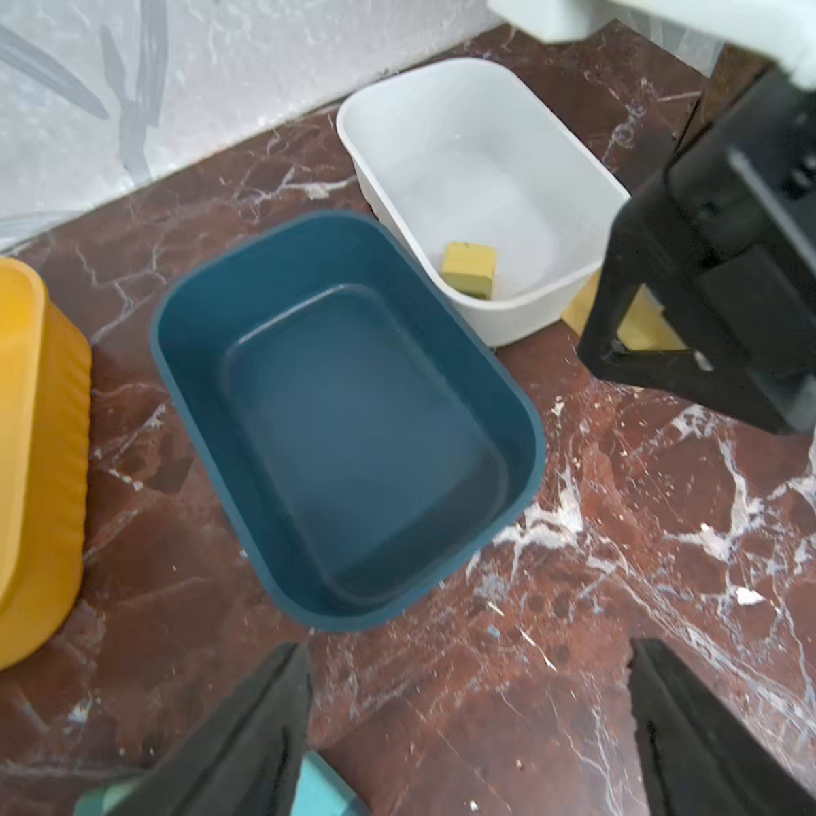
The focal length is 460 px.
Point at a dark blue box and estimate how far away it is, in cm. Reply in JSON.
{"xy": [172, 351], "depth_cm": 28.3}
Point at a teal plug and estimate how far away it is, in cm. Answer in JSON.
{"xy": [322, 793], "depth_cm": 21.7}
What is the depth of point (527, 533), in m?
0.296
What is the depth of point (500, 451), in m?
0.310
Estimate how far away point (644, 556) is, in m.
0.291
